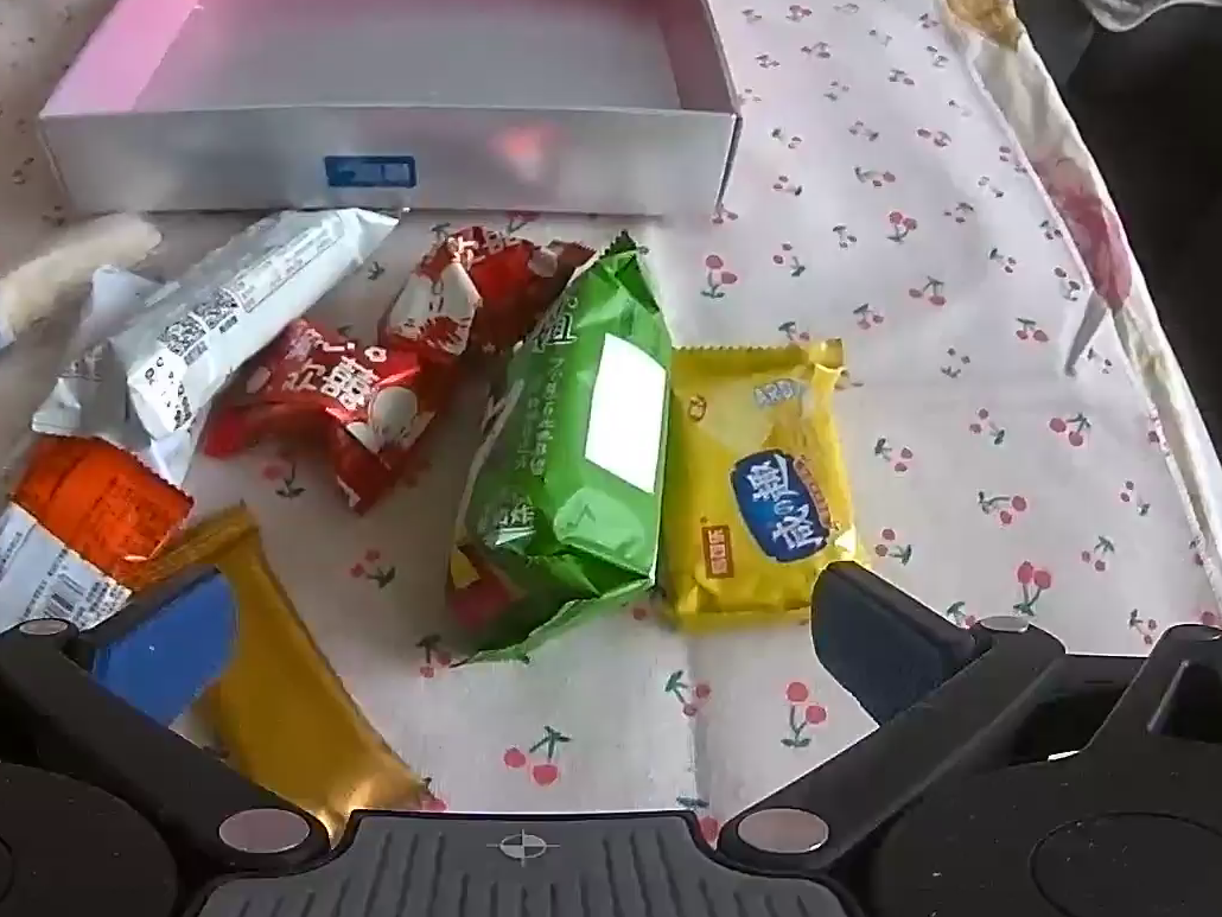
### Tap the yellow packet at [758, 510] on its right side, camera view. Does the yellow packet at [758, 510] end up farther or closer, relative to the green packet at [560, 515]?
closer

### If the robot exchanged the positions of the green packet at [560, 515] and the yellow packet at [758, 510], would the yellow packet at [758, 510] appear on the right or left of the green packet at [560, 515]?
left

